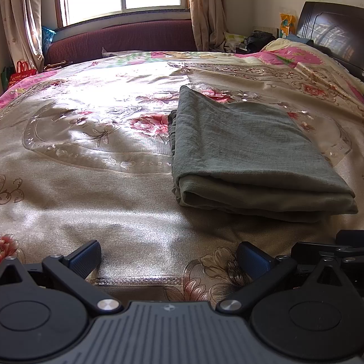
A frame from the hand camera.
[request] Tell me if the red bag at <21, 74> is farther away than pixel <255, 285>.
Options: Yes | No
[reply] Yes
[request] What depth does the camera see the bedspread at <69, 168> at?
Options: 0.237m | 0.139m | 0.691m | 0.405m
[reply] 0.237m
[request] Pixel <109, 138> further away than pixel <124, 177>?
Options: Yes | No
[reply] Yes
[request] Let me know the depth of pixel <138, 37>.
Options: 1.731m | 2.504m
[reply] 1.731m
